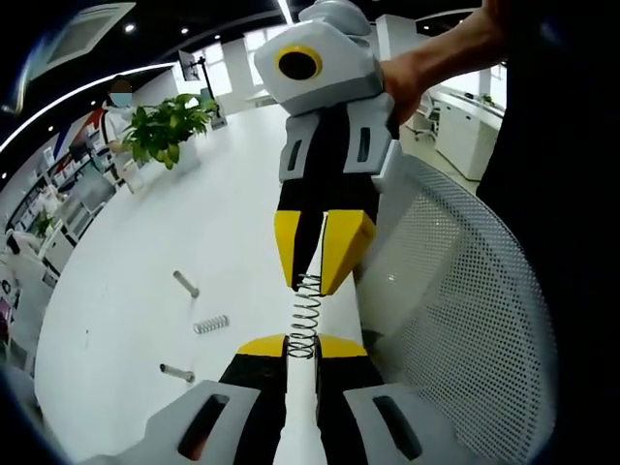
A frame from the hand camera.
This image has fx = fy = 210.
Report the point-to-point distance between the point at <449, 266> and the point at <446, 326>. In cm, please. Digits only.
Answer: 7.4
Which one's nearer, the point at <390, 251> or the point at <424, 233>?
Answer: point at <424, 233>
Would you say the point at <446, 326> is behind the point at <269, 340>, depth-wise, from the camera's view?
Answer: yes
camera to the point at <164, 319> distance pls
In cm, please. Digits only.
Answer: 26.2
